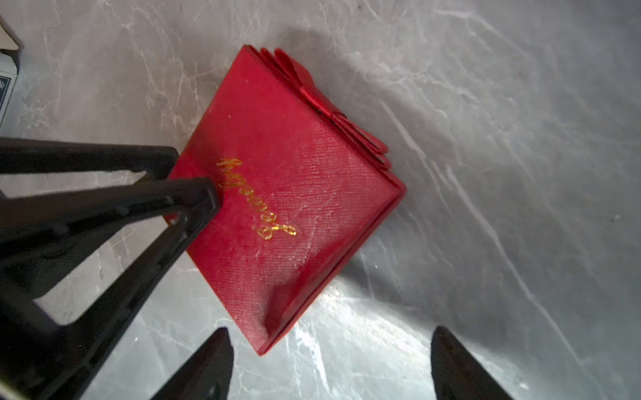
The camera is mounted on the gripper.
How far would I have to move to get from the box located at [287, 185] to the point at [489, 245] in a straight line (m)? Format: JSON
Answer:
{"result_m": 0.086}
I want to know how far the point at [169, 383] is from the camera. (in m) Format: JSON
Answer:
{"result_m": 0.074}
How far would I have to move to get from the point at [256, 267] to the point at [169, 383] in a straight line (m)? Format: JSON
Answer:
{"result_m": 0.043}
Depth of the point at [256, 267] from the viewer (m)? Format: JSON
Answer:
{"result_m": 0.110}
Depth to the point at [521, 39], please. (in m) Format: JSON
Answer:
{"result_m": 0.102}
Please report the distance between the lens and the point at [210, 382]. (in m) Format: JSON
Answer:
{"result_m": 0.083}
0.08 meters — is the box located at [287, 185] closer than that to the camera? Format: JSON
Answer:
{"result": false}
